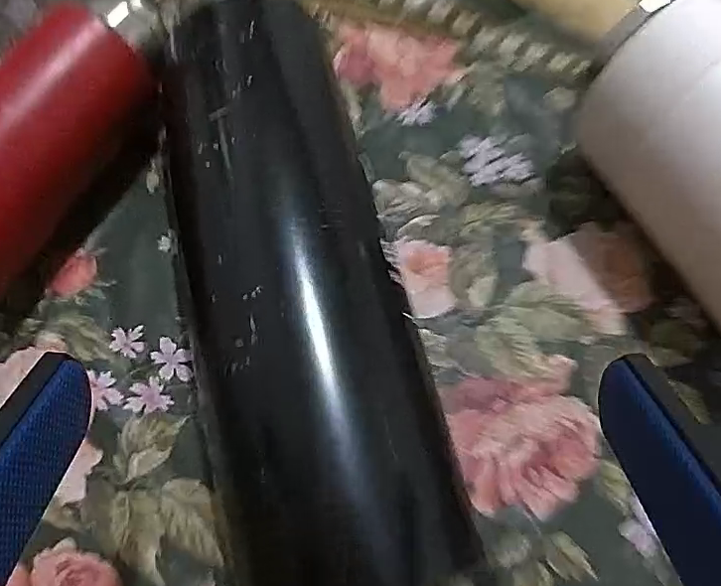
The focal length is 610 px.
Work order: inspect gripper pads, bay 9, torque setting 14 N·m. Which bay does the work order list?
Bay 9
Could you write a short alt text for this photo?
A shiny black cylinder lies on floral fabric between a red object and a white one, with two blue gripper fingers in view.
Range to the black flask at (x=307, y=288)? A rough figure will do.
151 millimetres
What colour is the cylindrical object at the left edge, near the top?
The cylindrical object at the upper left is red.
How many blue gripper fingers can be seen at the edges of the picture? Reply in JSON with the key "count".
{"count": 2}
